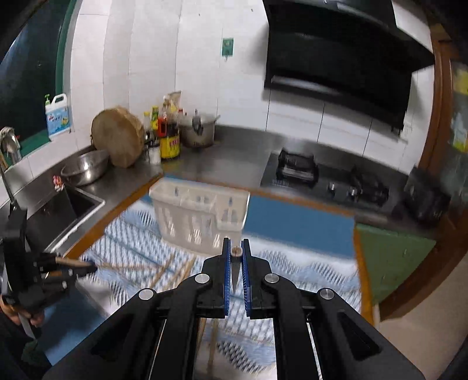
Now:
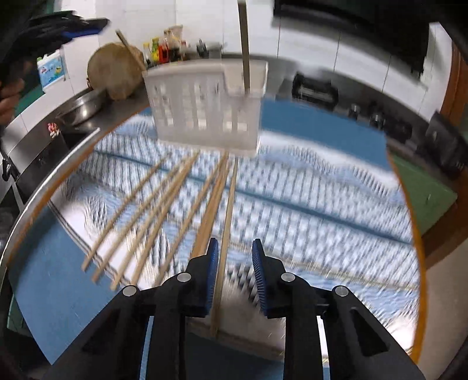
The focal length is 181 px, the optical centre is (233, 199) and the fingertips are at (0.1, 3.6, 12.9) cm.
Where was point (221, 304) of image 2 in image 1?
[213, 362]
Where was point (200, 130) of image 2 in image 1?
[196, 244]
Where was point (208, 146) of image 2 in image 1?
[202, 253]
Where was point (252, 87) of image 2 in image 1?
[236, 221]
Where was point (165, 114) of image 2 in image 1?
[168, 225]
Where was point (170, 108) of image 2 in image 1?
[172, 222]
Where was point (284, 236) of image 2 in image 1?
[253, 324]
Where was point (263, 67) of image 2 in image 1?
[244, 197]
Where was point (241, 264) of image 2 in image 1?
[225, 341]
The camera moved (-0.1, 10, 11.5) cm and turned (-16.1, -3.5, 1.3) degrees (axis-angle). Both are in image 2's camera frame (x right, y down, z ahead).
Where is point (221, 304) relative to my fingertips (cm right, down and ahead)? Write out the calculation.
In image 1: (213, 362)
Lens distortion: too large to triangulate
Depth by eye ≈ 15.3 cm
Right of the camera ≈ -1.1 cm
Down from the camera ≈ 10.2 cm
From the fingertips = (right, down, depth) − fingertips = (-1.1, 10.2, 15.3) − (0.1, 3.6, 12.9) = (-1.2, 6.6, 2.4) cm
Between the fingers? no
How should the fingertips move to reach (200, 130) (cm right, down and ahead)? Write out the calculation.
In image 1: (196, 244)
Lens distortion: too large to triangulate
Depth by eye ≈ 27.0 cm
Right of the camera ≈ -5.2 cm
Down from the camera ≈ -11.0 cm
From the fingertips = (right, down, depth) − fingertips = (-5.2, -11.0, 27.0) − (0.1, 3.6, 12.9) = (-5.3, -14.6, 14.1) cm
Between the fingers? no
